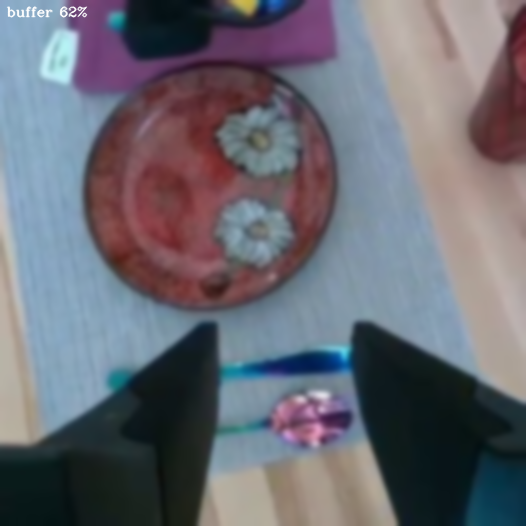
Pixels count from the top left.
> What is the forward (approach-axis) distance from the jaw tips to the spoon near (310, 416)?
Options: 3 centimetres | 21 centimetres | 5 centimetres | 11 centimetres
21 centimetres
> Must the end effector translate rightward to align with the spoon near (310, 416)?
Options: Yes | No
Yes
